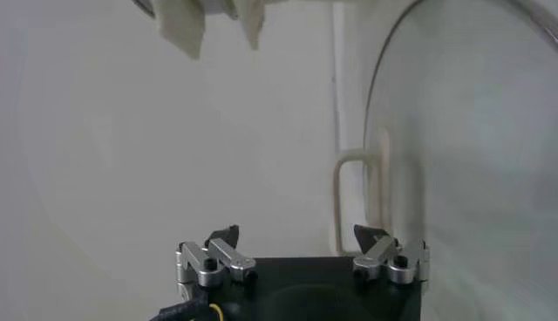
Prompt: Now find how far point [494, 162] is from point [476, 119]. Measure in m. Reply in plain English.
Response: It comes to 0.027 metres.

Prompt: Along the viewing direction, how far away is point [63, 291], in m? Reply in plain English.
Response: Looks like 0.616 metres.

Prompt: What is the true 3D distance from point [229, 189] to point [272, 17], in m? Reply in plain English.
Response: Roughly 0.346 metres.

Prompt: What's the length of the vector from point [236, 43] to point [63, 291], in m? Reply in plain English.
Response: Around 0.644 metres.

